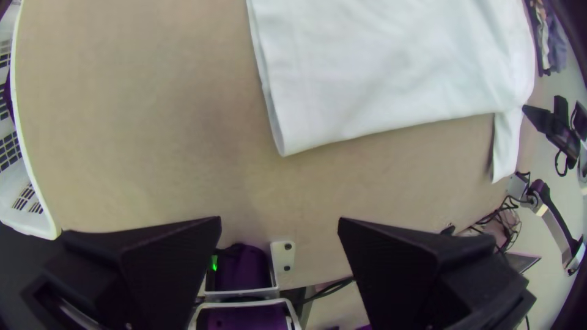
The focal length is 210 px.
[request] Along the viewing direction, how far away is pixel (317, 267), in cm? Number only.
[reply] 24.5
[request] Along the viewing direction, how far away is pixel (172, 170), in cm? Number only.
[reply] 15.5
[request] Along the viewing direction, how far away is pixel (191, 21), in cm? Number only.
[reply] 10.6
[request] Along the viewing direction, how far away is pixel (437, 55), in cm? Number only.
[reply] 12.9
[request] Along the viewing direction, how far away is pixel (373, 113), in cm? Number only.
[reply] 14.9
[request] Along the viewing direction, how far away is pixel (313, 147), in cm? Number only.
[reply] 16.2
